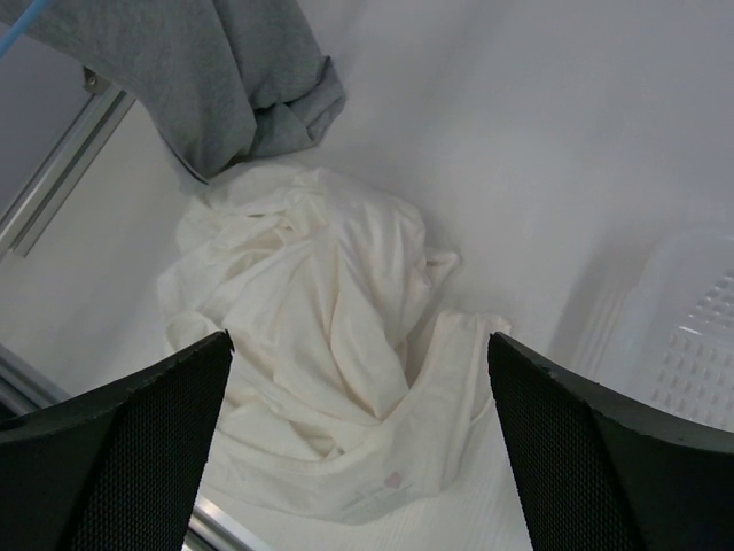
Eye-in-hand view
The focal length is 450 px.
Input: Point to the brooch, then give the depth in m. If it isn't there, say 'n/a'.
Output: n/a
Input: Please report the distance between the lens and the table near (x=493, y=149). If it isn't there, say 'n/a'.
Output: Close to 0.47 m.
